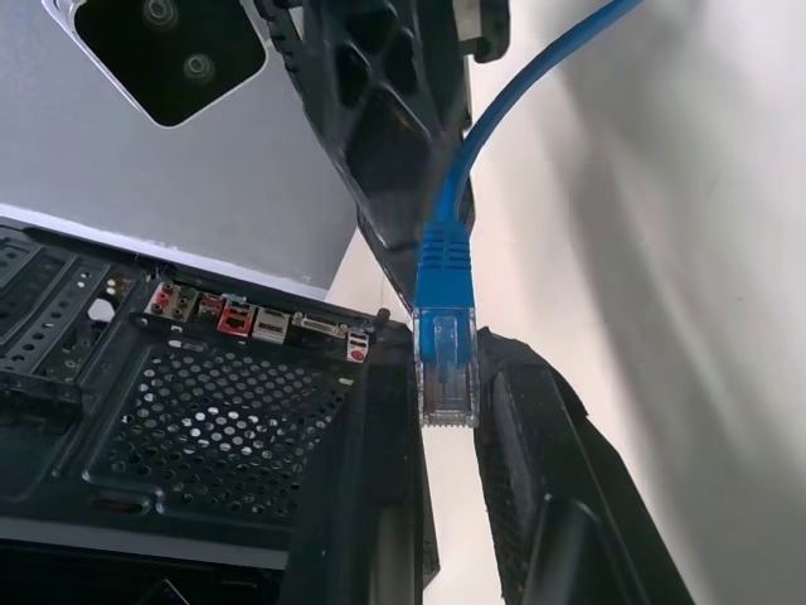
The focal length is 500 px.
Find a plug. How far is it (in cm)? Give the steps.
Pixel: (446, 349)
Endpoints: (438, 222), (450, 425)
Size in the image = sqrt((450 - 438)^2 + (425 - 222)^2) = 203 px
Real size ≈ 3.7 cm
Distance = focal length * real size / size in the image = 500 * 3.7 / 203 = 9.1 cm
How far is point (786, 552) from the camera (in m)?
0.10
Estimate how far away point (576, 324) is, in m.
0.18
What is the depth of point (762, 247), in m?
0.12
